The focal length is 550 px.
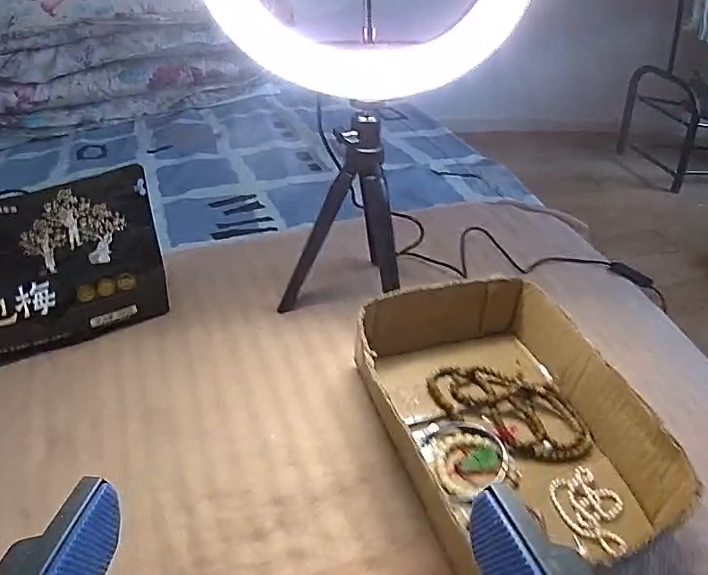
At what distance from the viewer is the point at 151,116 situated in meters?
1.06

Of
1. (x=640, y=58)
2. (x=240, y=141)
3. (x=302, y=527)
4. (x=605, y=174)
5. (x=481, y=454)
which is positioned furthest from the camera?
(x=640, y=58)

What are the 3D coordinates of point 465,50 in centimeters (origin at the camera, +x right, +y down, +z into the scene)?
(9.0, -18.6, 39.9)

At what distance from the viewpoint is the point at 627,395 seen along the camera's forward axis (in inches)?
14.70

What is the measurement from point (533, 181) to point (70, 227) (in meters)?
1.47

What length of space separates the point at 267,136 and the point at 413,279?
1.659 feet

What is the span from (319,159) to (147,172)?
0.28 meters

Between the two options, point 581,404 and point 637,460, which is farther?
point 581,404

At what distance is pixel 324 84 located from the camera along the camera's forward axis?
40.1 cm

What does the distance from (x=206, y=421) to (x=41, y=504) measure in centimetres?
14.6

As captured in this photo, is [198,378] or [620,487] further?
[198,378]

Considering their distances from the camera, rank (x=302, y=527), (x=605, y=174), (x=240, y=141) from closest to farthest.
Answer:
1. (x=302, y=527)
2. (x=240, y=141)
3. (x=605, y=174)

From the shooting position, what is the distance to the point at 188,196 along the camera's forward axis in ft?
2.48

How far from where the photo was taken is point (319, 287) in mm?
563

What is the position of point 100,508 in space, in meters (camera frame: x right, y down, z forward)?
(-0.050, 0.044, 0.095)

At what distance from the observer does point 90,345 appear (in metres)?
0.47

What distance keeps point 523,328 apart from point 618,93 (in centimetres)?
204.0

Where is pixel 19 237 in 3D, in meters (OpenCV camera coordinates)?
(-0.290, -0.051, 0.417)

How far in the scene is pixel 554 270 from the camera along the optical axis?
2.023ft

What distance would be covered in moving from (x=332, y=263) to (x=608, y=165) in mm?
1594

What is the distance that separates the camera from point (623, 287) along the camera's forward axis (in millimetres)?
605

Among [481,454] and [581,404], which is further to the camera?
[581,404]

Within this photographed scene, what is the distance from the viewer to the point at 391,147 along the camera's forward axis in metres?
0.93
